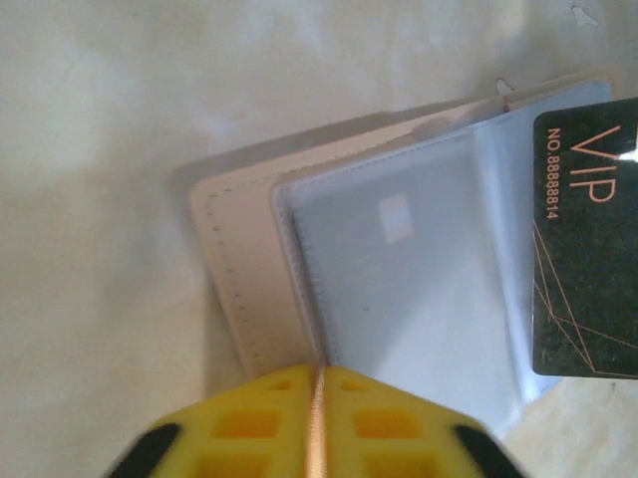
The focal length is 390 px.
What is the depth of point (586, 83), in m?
0.143
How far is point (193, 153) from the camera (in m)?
0.081
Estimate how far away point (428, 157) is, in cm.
10.5
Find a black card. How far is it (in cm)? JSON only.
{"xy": [585, 154], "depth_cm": 10.3}
